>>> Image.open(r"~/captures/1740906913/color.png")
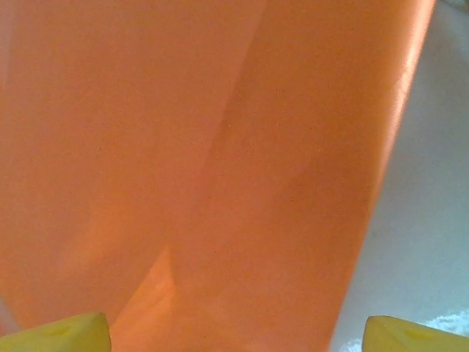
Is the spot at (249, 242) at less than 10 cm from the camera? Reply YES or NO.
NO.
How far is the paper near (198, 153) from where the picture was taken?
15.8 cm.
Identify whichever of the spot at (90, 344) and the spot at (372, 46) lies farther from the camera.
The spot at (372, 46).
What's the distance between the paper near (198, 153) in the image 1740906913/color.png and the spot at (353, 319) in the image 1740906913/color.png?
9.4 cm.
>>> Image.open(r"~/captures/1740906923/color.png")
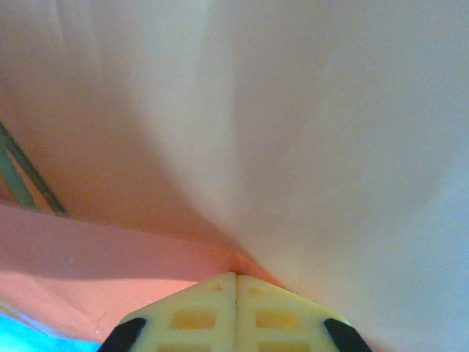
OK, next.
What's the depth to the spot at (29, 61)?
8.5 cm.
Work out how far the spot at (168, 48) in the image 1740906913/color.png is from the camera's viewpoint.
15.1 cm.
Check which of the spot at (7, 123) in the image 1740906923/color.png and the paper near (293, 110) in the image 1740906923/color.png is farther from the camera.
The spot at (7, 123) in the image 1740906923/color.png.
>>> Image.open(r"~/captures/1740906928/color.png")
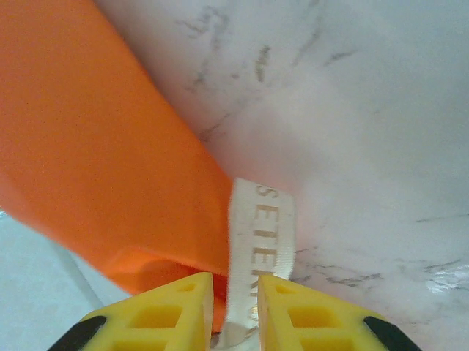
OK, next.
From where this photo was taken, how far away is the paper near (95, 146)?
13.2 cm.
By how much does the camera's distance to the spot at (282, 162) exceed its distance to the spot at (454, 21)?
5.9 cm.
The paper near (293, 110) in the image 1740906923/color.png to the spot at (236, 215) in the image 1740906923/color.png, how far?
3.5 cm.
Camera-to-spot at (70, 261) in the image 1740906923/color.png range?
11.3 cm.
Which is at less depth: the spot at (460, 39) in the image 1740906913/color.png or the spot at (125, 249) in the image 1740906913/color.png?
The spot at (460, 39) in the image 1740906913/color.png.
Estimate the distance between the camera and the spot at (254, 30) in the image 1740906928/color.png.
11.9 cm.
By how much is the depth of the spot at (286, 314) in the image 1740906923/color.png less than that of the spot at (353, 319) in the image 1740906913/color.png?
7.3 cm.
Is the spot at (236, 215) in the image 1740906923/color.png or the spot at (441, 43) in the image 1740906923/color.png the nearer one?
The spot at (441, 43) in the image 1740906923/color.png.
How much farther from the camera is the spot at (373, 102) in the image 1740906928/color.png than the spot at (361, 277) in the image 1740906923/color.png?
2.4 cm.
